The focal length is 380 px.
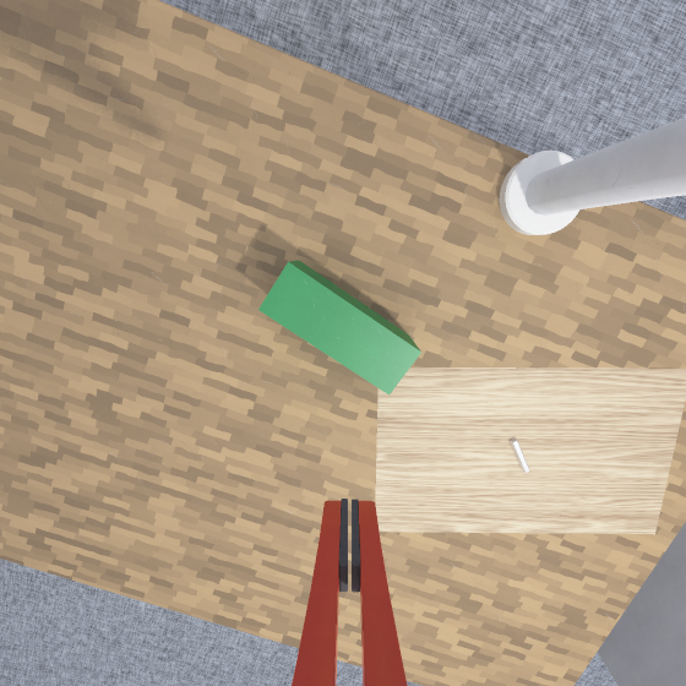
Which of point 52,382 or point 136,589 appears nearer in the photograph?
point 52,382

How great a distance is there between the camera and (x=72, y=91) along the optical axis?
0.427 m

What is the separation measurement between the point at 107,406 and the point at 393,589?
498 mm

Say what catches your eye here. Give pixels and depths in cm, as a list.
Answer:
- block (339,326): 39.8 cm

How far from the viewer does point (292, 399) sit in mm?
511

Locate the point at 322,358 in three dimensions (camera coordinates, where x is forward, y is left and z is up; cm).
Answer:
(49.7, 2.6, -2.0)

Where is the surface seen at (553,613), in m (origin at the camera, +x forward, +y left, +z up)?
(0.588, -0.325, -0.418)

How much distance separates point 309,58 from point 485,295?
3.741 ft

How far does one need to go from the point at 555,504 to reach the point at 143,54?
30.19 inches

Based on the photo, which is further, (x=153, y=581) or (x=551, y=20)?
(x=551, y=20)

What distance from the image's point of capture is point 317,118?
431 millimetres

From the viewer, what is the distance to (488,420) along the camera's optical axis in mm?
514

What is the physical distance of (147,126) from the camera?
435mm

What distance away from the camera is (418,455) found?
20.76 inches

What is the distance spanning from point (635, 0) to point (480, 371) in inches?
56.70

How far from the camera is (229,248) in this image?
1.526ft

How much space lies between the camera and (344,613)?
592mm

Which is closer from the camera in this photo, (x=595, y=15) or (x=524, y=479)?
(x=524, y=479)
